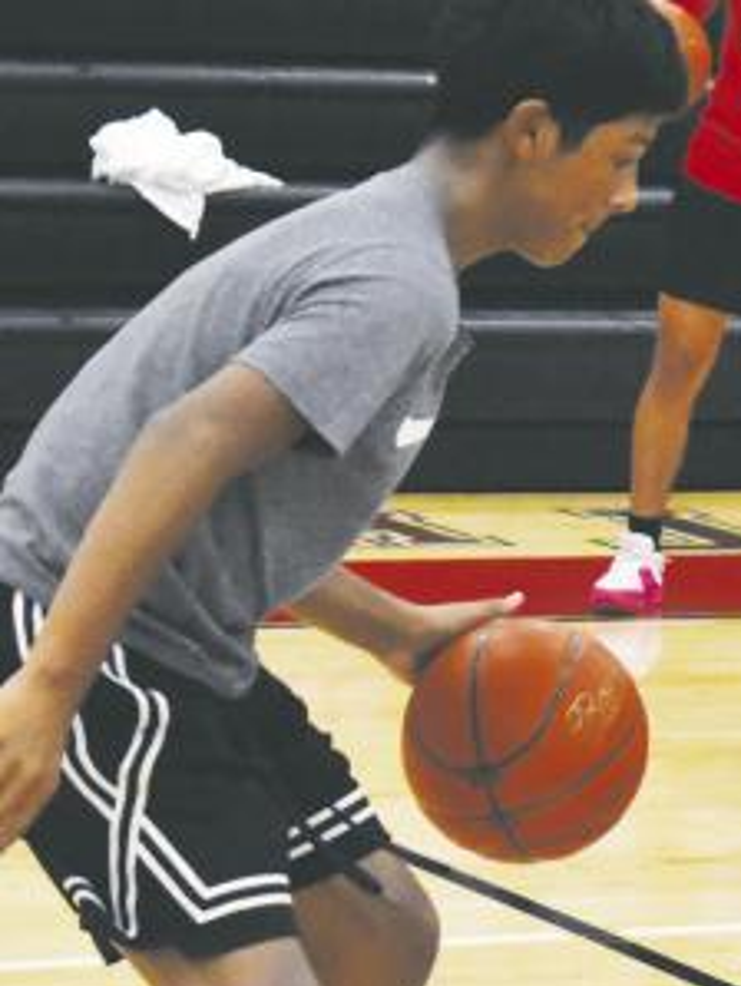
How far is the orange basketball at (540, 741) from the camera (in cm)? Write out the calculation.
Edge pixels: (400, 740), (649, 740)
Real size ≈ 27.2 cm
Size in the image = 649 − 400 = 249 px
Focal length ≈ 4790 px
Distance = focal length × real size / size in the image = 4790 × 27.2 / 249 = 523.2 cm
